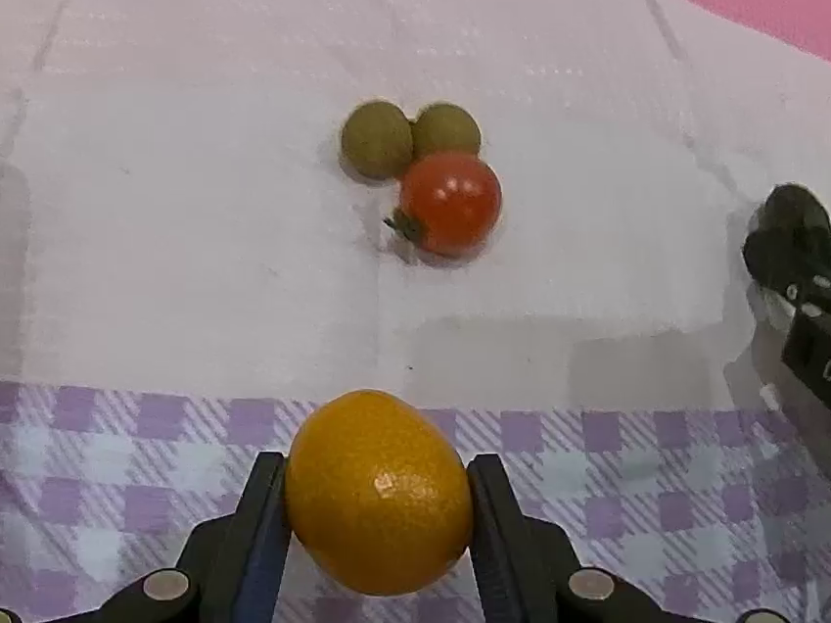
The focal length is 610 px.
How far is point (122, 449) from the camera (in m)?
0.15
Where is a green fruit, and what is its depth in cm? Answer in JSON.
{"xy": [375, 139], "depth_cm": 18.5}
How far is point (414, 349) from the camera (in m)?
0.17
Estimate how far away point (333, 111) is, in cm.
21.0
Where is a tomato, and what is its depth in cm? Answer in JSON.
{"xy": [451, 197], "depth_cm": 17.0}
